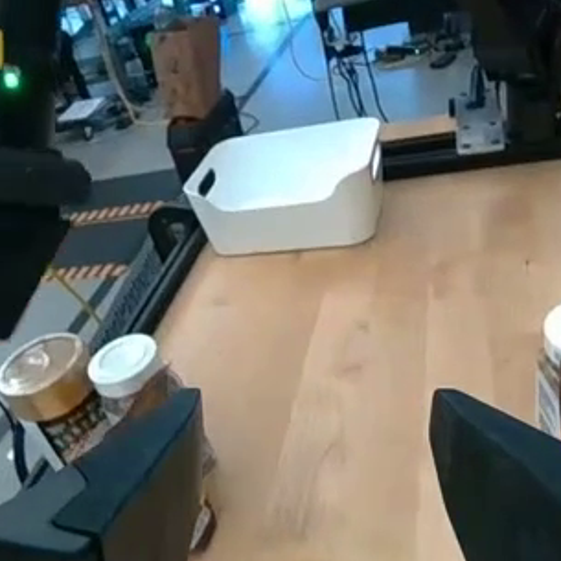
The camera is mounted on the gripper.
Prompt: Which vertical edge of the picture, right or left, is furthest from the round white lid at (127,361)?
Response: Right.

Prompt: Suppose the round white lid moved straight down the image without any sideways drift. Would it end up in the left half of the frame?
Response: Yes.

